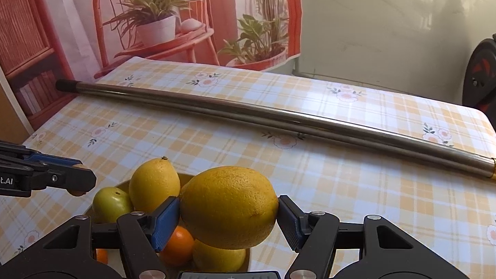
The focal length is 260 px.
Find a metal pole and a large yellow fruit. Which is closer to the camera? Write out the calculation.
Metal pole: pixel (385, 142), depth: about 29.2 cm
Large yellow fruit: pixel (229, 205), depth: about 12.0 cm
Comparison: 12.0 < 29.2
Closer: large yellow fruit
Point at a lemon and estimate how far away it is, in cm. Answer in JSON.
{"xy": [208, 258], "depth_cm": 19.8}
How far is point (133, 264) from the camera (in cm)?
6.2
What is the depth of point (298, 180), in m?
0.296
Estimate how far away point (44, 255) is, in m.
0.055
